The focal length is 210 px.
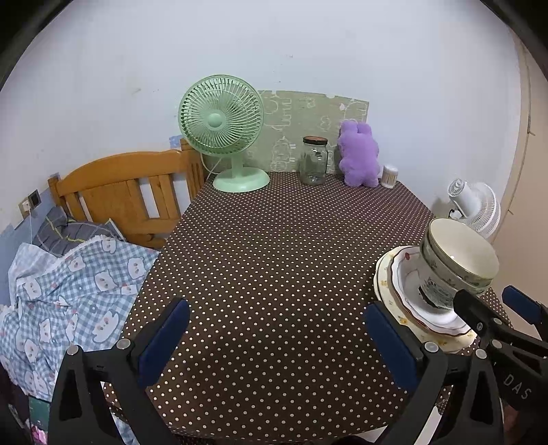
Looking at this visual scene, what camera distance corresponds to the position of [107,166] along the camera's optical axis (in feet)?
2.002

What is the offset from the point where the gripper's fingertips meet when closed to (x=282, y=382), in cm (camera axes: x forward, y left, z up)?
(6.3, -0.8, -12.6)

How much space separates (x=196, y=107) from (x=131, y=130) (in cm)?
39.6

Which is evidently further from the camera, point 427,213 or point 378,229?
point 427,213

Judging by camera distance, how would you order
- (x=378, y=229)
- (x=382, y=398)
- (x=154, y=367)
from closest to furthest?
(x=154, y=367)
(x=382, y=398)
(x=378, y=229)

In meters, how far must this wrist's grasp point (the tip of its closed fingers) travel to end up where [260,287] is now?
0.183

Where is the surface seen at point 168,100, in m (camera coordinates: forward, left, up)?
(0.521, 0.354, 0.457)

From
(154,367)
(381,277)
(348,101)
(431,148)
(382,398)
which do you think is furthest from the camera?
(431,148)

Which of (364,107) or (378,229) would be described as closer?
(378,229)

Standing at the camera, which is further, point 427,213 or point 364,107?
point 364,107

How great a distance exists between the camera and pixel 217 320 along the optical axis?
25.8 centimetres

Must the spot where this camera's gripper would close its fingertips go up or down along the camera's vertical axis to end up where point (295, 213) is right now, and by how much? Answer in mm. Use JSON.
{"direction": "up", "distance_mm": 91}

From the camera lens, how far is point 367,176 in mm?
585

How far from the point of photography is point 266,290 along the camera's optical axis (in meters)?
0.303

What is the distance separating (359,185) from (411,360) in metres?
0.629

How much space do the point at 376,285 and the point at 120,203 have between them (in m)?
0.946

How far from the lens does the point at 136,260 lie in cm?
69.6

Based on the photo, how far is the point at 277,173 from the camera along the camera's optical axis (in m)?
0.683

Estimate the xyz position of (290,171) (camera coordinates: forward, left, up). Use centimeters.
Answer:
(70.5, -5.1, 23.0)

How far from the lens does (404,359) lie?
2.43 inches

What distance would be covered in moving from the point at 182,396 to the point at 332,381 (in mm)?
171

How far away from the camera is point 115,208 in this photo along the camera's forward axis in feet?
2.379

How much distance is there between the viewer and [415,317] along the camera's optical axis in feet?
0.653

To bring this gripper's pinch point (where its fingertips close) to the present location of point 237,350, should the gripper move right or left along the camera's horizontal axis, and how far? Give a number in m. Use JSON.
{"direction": "left", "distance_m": 0.045}

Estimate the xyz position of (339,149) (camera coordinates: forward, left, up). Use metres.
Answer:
(0.606, -0.205, 0.283)

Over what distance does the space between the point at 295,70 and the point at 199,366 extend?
741mm

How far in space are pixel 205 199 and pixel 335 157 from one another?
0.456 m
